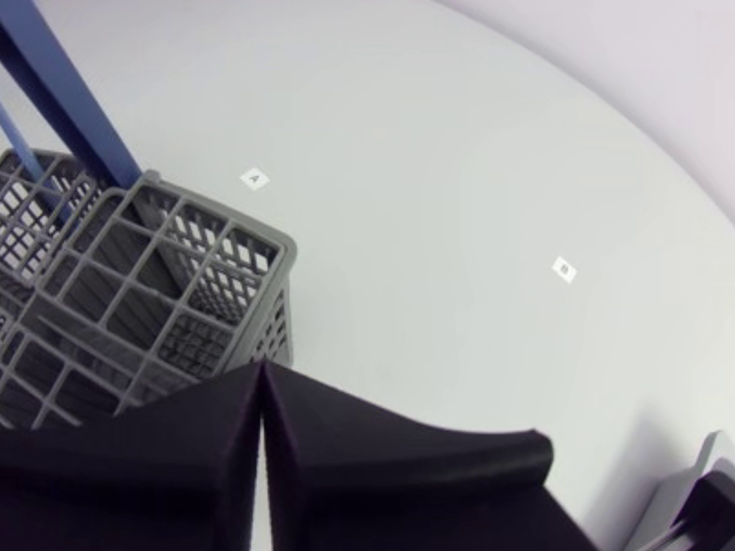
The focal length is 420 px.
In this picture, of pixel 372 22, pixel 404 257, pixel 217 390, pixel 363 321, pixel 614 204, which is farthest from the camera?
pixel 372 22

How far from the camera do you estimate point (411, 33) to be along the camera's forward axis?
16.05 inches

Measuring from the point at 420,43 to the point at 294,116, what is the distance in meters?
0.187

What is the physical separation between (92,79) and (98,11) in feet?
0.678

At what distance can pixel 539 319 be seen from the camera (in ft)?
0.857

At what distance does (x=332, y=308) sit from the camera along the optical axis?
0.809 feet

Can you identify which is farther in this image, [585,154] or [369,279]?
[585,154]

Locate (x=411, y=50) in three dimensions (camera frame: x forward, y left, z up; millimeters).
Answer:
(390, -57, 231)

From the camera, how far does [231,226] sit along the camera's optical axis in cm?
12.8

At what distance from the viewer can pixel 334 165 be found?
0.983 feet

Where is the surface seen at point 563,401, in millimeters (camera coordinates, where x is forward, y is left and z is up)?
(237, -129, -79)

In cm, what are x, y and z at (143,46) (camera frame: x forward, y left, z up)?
(36.4, 23.5, 25.9)

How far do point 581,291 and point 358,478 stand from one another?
28.4 cm

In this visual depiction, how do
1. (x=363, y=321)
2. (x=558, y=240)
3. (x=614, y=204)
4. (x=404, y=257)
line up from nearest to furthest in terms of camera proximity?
(x=363, y=321) < (x=404, y=257) < (x=558, y=240) < (x=614, y=204)

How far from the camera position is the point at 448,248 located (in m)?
0.277

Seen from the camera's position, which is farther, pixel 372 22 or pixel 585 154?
pixel 372 22

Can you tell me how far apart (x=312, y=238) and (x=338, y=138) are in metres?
0.097

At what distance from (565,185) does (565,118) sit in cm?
10.0

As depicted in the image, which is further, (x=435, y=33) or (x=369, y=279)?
(x=435, y=33)

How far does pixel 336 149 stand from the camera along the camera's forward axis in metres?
0.308

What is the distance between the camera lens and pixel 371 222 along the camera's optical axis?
279mm

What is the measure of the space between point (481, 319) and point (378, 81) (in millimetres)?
234

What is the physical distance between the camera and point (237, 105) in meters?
0.322
